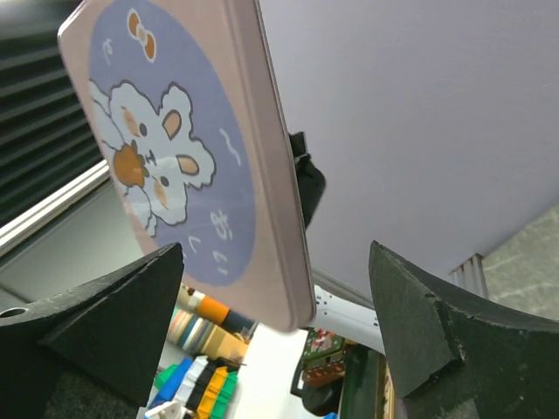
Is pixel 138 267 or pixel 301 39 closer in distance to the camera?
pixel 138 267

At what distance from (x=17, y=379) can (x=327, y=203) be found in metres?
0.783

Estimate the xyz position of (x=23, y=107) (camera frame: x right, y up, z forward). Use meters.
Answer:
(-1.961, 0.746, 2.532)

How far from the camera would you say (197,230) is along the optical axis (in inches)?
8.41

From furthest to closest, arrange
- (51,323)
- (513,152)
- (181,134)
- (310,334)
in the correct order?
(310,334)
(513,152)
(181,134)
(51,323)

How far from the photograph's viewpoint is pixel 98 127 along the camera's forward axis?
0.832 ft

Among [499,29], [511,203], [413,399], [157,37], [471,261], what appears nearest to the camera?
[413,399]

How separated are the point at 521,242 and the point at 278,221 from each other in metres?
0.703

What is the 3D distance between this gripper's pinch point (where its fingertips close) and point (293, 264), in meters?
0.022

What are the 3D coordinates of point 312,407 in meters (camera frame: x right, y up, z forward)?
(0.090, -0.682, 1.164)

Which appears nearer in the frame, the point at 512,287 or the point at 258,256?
the point at 258,256

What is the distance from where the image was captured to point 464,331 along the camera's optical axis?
0.065 m

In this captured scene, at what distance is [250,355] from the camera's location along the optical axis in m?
2.374

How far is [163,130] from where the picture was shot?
0.195 metres

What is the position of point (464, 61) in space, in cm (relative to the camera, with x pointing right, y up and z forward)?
(30.3, 24.8, 57.7)

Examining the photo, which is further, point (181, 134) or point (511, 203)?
point (511, 203)

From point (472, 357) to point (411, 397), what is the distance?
4.0 centimetres

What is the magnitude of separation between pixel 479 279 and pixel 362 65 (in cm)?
50.9

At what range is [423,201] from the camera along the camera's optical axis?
745 mm

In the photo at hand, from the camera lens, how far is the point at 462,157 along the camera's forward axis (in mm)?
667

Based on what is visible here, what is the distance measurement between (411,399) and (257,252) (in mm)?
101

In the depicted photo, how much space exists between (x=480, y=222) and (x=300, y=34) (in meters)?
0.535

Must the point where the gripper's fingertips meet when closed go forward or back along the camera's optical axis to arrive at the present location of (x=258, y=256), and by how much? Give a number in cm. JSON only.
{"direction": "forward", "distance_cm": 2.8}

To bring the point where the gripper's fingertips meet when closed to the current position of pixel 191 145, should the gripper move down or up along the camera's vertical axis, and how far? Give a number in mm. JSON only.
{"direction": "up", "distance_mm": 51}

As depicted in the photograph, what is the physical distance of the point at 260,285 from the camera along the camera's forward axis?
18.7 centimetres

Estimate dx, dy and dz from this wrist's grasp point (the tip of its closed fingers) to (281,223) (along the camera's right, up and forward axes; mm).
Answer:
(3, 11, 10)

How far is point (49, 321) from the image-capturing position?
68 millimetres
